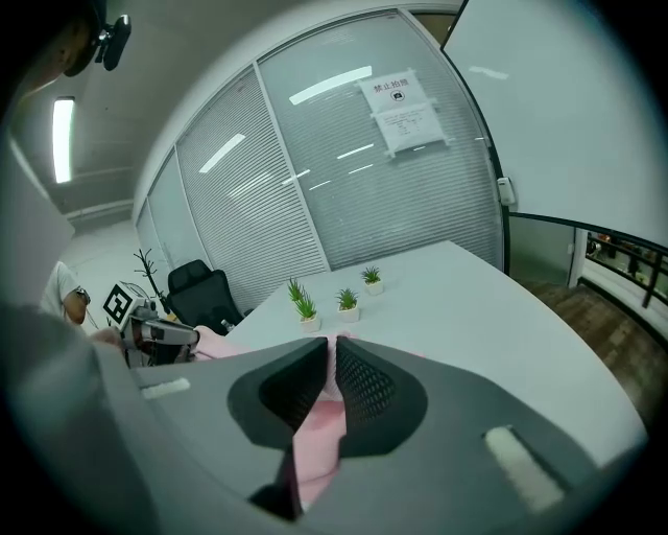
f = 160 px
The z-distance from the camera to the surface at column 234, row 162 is 888 mm.
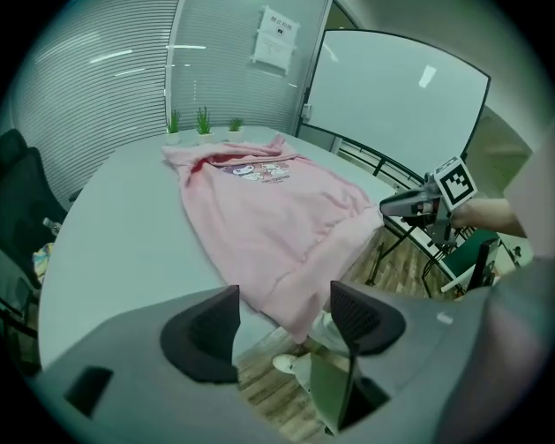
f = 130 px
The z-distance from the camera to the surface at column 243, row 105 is 784 mm.
